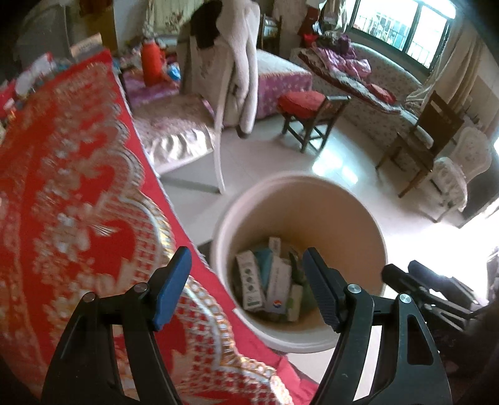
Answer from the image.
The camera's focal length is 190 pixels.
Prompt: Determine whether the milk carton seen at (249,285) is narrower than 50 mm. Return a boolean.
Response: true

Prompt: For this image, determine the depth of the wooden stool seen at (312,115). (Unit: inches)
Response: 43.4

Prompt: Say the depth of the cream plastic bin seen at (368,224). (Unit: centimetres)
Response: 27.0

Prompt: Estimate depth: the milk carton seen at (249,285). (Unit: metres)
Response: 0.336

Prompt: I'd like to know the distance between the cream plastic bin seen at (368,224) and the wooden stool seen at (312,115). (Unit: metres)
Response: 1.054

